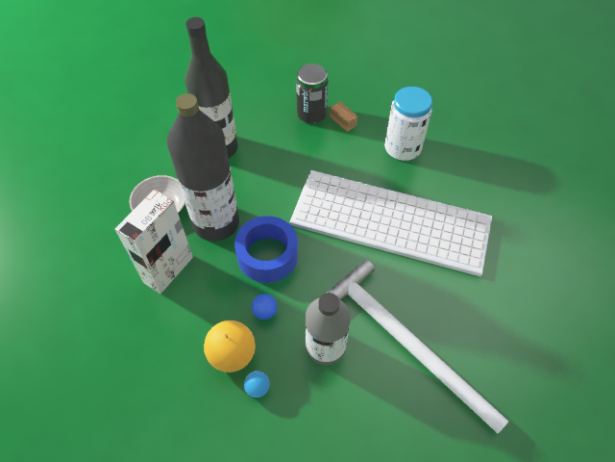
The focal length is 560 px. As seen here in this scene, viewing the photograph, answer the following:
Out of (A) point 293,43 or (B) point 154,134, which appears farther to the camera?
(A) point 293,43

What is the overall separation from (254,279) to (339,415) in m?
0.275

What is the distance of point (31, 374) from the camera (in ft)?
2.964

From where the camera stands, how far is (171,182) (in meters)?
1.089

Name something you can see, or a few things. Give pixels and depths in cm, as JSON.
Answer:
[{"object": "bottle", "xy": [327, 329], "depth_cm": 80.9}, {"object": "box", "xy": [156, 241], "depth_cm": 88.3}, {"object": "keyboard", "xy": [394, 222], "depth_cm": 104.1}]

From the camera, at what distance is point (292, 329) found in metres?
0.946

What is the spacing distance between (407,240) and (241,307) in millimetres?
323

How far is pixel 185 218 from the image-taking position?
1.065 metres

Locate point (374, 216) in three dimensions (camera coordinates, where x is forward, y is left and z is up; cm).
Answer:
(104.9, -12.5, 2.8)

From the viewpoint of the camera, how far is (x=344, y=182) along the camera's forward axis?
1.091 meters

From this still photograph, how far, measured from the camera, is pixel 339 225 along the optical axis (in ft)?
3.403

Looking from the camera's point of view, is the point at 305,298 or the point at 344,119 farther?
the point at 344,119

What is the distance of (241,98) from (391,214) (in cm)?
43.9

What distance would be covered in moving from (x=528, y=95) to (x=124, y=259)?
3.020ft

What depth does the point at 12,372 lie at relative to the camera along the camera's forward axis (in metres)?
0.905

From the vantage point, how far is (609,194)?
43.17 inches

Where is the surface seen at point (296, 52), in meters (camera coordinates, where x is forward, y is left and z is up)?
(1.317, 0.026, 0.418)

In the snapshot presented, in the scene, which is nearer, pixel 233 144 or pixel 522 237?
pixel 522 237
